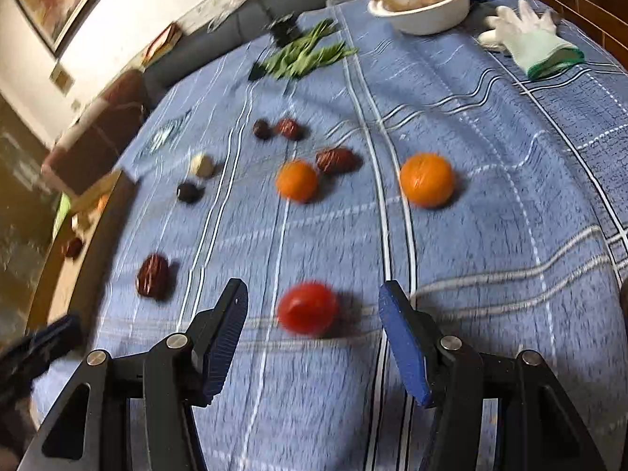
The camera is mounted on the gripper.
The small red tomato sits 13 cm from the camera.
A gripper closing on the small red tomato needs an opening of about 3 cm.
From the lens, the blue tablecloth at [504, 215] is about 13 cm away.
